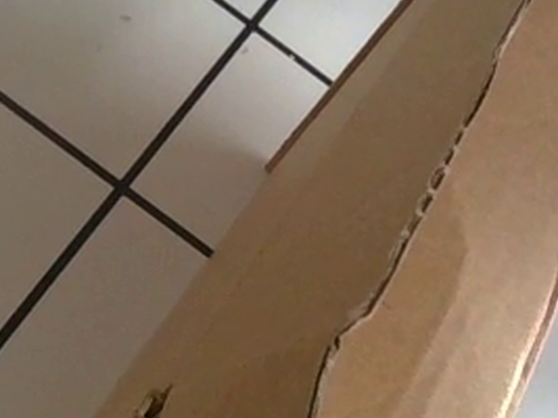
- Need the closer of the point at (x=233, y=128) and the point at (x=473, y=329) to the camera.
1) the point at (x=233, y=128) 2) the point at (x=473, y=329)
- 2
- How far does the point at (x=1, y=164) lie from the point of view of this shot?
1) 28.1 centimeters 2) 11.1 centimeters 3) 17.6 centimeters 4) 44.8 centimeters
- 1
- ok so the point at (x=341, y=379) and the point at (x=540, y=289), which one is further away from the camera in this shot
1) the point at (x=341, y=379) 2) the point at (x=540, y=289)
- 2
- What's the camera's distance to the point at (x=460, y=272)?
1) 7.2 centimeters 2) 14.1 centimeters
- 2
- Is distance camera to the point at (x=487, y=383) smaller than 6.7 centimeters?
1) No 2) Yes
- 1
